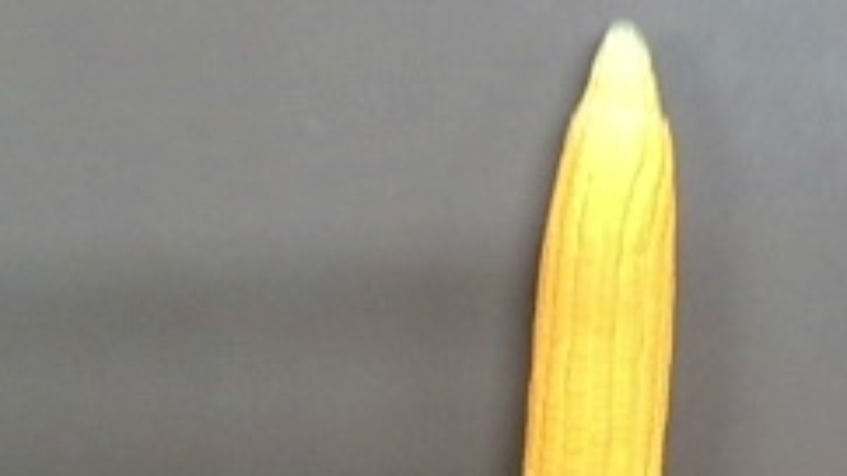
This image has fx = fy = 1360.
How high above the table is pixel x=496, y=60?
About 0.0 cm
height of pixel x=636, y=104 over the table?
About 3.7 cm
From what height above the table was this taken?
About 48.6 cm
